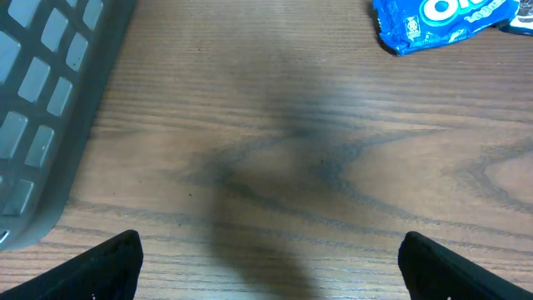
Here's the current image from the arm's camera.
**Lateral offset, tool tip to the blue pack @ 422,24, in inches? Leave out the unit. Use signs: + is right.**
+4.9

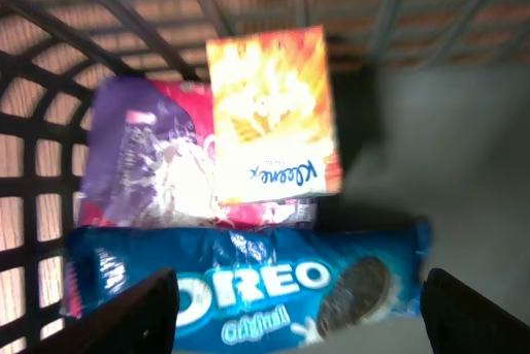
**Lateral offset, tool tip to the basket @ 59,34, in inches? Leave out the unit. Positive means right.**
-4.0

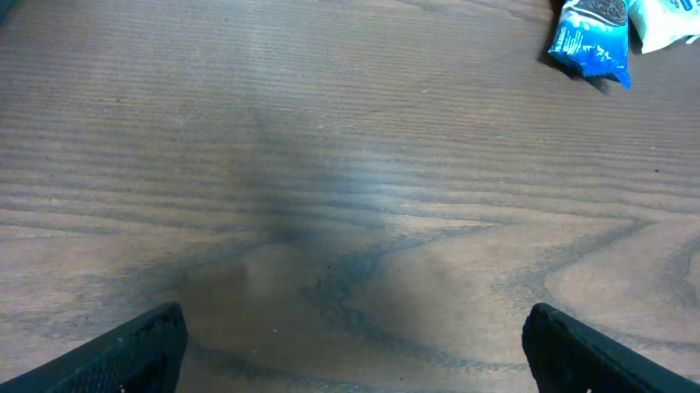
**Lateral offset, tool tip to the oreo pack @ 588,47, in inches? Leave out the unit. Count right as positive.**
+7.0

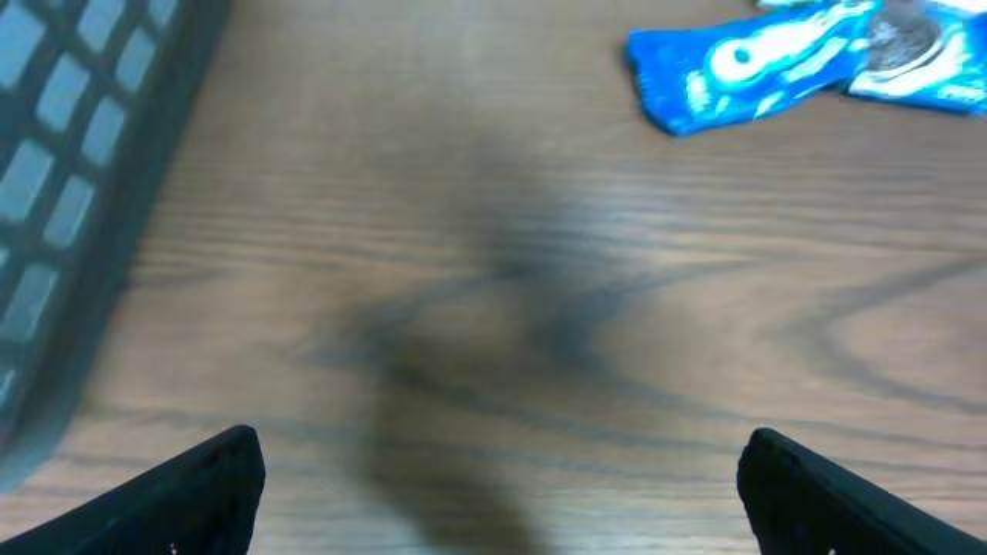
**Lateral offset, tool tip to the blue pack @ 728,74, in inches? Leave out the unit. Positive means right.**
+4.4

